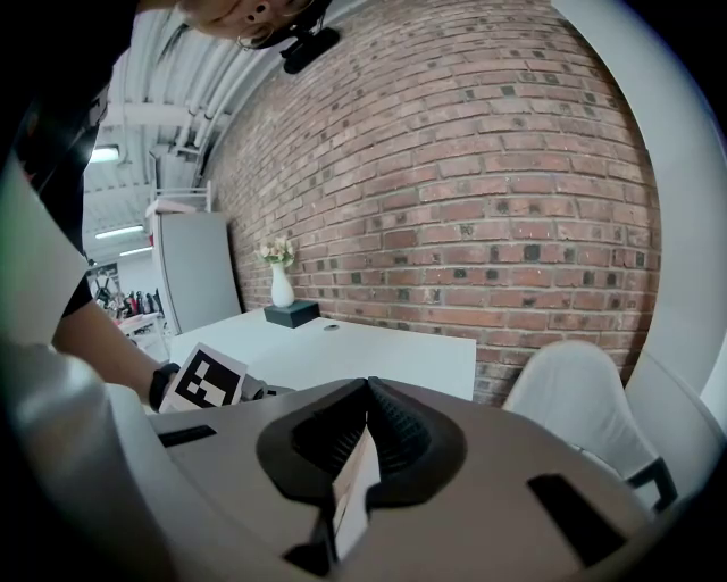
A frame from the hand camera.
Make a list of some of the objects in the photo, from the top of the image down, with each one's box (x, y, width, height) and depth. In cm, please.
- flower bouquet: [257, 238, 38, 70], 69.4 cm
- white vase: [270, 263, 24, 45], 75.4 cm
- black box: [264, 300, 56, 29], 70.3 cm

